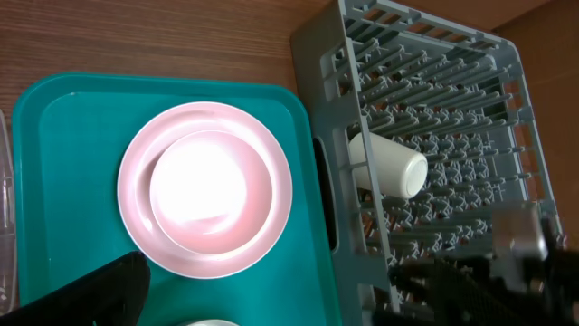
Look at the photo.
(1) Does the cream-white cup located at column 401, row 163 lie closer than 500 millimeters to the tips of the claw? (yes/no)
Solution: yes
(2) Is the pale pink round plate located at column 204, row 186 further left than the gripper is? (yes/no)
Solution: yes
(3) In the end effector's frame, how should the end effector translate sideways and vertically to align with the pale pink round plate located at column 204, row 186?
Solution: 93 millimeters to the left; 90 millimeters down
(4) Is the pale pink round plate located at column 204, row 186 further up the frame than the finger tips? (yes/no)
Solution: yes
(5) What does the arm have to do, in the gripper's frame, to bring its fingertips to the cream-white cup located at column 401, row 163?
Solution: 127 millimeters to the right; 75 millimeters down; 232 millimeters forward
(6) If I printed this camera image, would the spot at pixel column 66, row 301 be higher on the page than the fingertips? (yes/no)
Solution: no
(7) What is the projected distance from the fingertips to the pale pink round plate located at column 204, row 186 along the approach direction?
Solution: 203 millimeters
